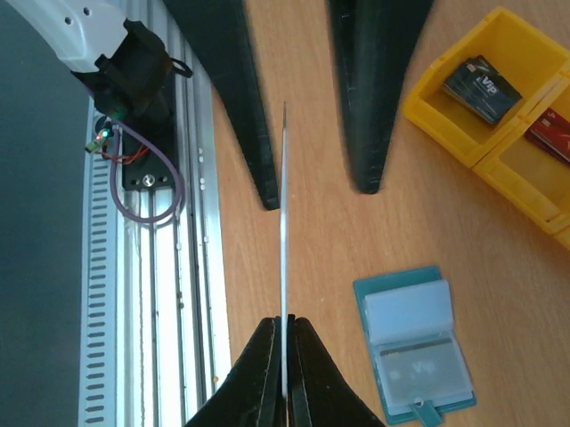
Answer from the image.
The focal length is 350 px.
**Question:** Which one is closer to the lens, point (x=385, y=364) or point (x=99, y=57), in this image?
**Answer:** Point (x=99, y=57).

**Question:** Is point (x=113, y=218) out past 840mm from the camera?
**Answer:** No.

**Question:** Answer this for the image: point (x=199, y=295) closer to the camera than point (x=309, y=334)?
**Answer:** No.

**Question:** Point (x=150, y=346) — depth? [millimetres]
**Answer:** 398mm.

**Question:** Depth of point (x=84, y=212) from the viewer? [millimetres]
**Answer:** 439mm.

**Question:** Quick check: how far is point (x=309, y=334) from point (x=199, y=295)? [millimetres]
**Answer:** 363mm.

